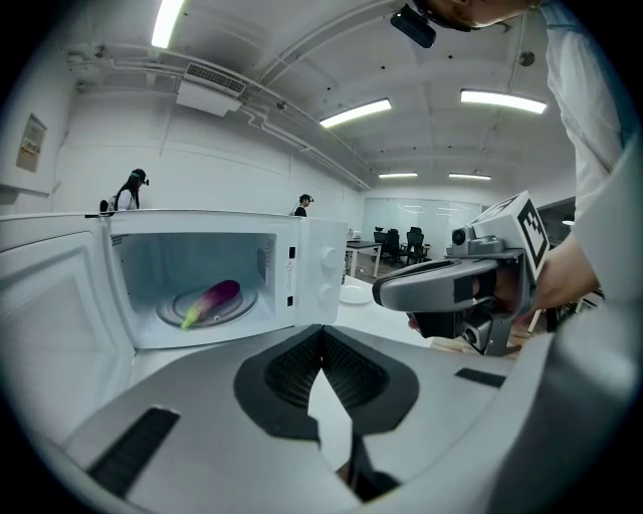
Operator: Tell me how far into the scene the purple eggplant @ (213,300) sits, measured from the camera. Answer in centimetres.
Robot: Around 26.3 centimetres.
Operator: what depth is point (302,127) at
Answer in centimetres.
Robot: 262.6 centimetres from the camera.
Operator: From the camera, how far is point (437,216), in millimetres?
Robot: The camera is 3914 millimetres from point (437,216).
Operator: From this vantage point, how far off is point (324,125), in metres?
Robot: It's about 2.109 metres away.
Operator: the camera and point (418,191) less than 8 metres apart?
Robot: Yep.
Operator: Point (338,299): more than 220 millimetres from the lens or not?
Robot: Yep.
